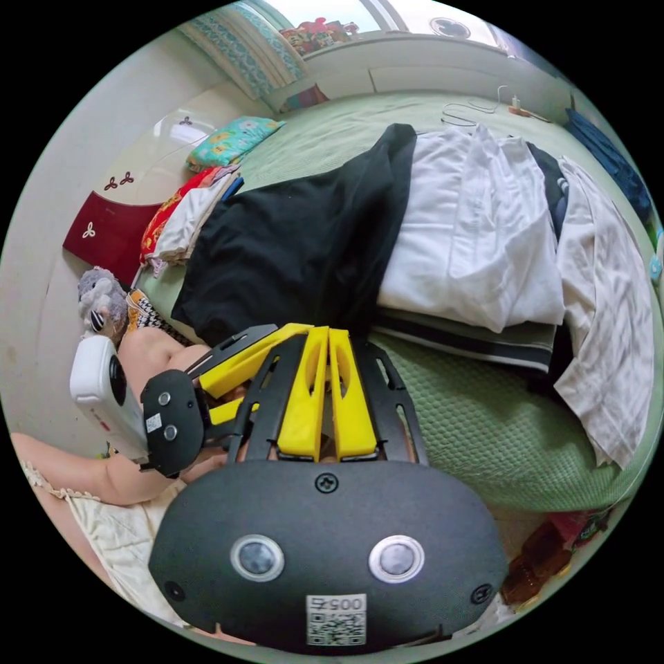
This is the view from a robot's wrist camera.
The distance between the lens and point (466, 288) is 10.0 cm.
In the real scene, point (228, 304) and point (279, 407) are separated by 29.0 cm, point to point.
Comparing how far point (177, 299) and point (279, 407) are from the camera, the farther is point (177, 299).
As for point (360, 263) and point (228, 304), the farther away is point (228, 304).
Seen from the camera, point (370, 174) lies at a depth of 16.4 cm.
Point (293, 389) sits 7.8 cm from the camera.
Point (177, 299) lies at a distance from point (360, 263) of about 49.7 cm.
